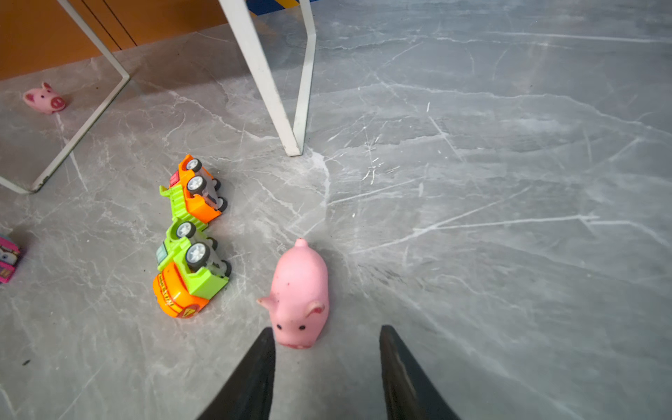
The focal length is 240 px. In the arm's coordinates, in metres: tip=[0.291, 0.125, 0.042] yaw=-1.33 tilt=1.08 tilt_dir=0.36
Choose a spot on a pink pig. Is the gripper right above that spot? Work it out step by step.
Pink pig: at (297, 302)
Where the gripper would land: (338, 345)
Offset right in the image ≈ -0.015 m
Offset up in the image ≈ 0.015 m
Image right, in the arm's axes = (cos(yaw), sin(yaw)) = (cos(-1.33), sin(-1.33)) = (0.238, -0.971)
Image up, in the arm's axes = (-sin(yaw), cos(yaw)) = (0.971, 0.238)
Move = offset right × image right + offset up × image up = -0.015 × (0.238, -0.971) + 0.015 × (0.971, 0.238) = (0.011, 0.018) m
Target = tip + move = (0.291, 0.125) + (0.011, 0.018) = (0.302, 0.143) m
Length of the move = √(0.011² + 0.018²) = 0.021 m
Lined up (within 0.02 m)? 0.021 ≥ 0.02, so no
